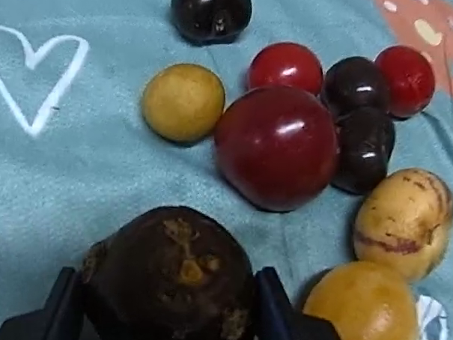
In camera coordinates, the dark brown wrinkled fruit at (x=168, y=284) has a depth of 10.4 cm.
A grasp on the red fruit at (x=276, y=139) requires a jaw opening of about 3.9 cm.
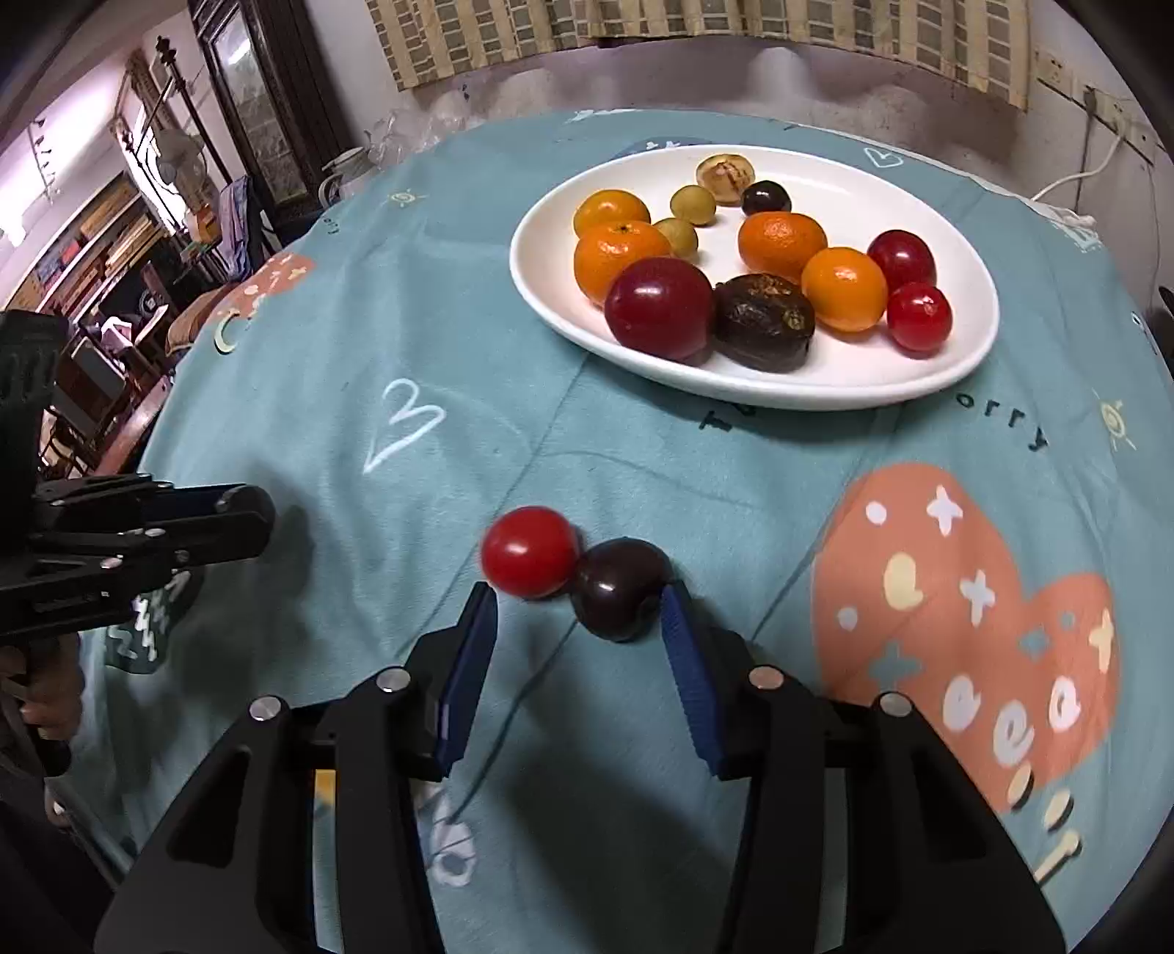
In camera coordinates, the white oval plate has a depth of 15.3 cm.
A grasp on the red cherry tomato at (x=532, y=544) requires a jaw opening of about 3.0 cm.
